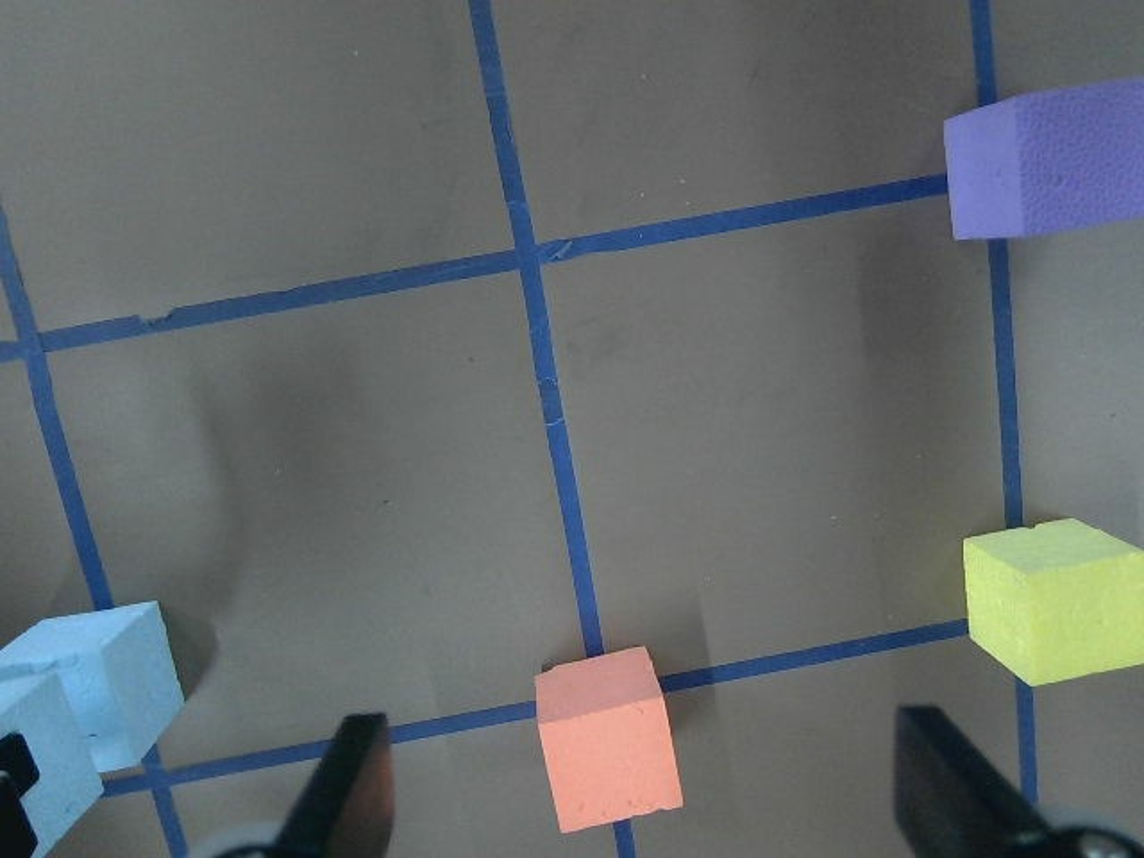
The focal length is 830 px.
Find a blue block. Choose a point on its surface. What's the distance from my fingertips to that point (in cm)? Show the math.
Where the fingertips would meet: at (636, 728), depth ≈ 16.0 cm
Blue block: at (109, 656), depth ≈ 38.1 cm
Forward = object depth - fingertip depth = 38.1 - 16.0 = 22.1 cm
Right of the fingertips ≈ -22.6 cm
Down from the fingertips ≈ 4.7 cm
Straight-line distance = √(forward² + right² + down²) = √(22.1² + (-22.6)² + 4.7²) = 32.0 cm
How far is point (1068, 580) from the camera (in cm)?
39.7
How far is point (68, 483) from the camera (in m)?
0.419
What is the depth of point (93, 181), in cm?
39.3
